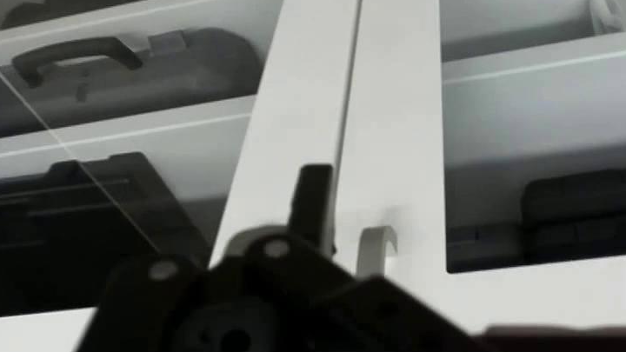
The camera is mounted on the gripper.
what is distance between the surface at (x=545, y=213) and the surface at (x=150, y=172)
Roughly 34 cm.
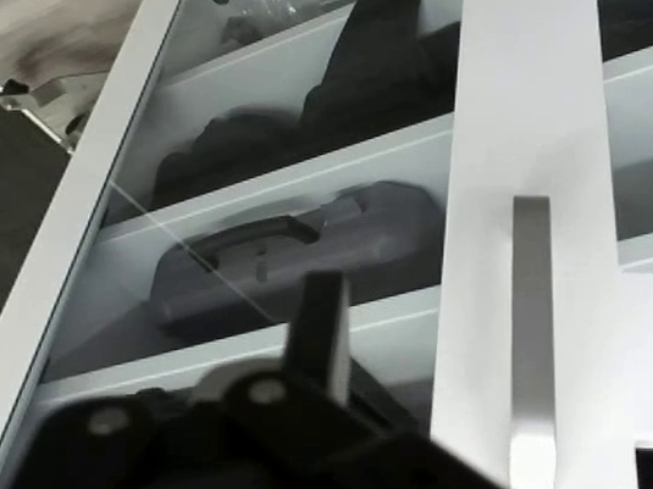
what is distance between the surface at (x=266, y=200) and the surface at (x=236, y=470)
Roughly 83 cm.
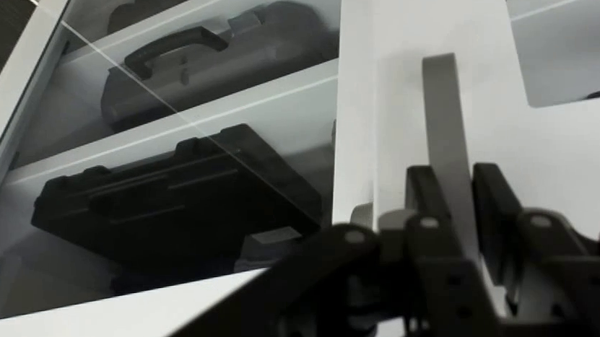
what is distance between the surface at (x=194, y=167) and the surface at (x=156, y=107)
Roughly 19 cm.
